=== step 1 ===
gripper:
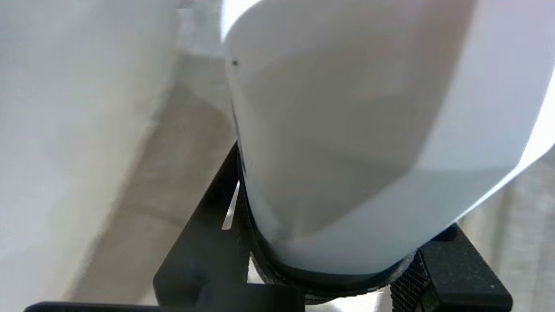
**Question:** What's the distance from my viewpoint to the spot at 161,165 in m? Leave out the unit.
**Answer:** 0.338

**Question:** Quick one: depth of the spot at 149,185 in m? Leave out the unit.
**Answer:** 0.333

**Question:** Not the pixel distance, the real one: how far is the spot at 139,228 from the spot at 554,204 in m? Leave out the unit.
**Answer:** 0.513

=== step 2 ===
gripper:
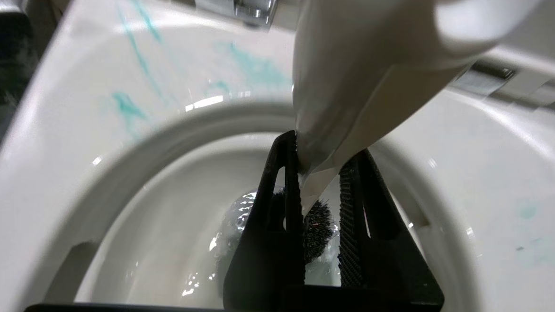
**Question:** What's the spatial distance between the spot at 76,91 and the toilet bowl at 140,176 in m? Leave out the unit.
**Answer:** 0.073

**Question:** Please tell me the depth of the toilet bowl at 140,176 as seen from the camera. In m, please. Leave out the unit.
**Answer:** 0.241

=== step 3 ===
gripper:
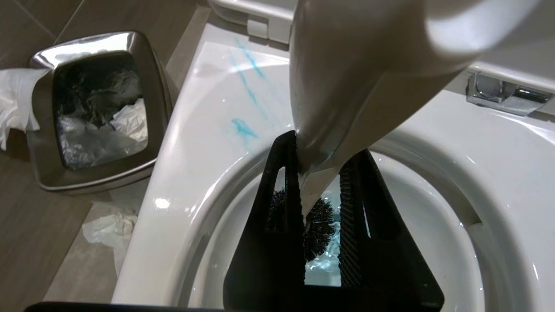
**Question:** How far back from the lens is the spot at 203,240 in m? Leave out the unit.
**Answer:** 0.286

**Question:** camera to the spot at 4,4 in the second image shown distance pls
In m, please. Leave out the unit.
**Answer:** 0.367

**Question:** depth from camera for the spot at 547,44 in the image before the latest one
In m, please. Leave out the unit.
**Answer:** 0.181

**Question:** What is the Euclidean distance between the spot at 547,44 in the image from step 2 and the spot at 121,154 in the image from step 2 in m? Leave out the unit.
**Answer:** 0.282

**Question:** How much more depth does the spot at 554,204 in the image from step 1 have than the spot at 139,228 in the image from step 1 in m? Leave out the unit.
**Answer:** 0.060

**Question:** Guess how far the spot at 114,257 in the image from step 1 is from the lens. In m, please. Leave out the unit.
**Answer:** 0.312

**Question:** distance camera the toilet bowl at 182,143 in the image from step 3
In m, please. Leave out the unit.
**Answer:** 0.272

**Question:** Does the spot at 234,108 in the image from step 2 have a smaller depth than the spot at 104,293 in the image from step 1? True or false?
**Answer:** True

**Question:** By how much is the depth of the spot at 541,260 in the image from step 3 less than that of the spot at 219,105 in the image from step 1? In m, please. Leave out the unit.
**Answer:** 0.123

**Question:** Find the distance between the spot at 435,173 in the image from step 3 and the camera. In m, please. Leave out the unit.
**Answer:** 0.299

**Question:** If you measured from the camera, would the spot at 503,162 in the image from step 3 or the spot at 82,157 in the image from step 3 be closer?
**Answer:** spot at 503,162 in the image from step 3

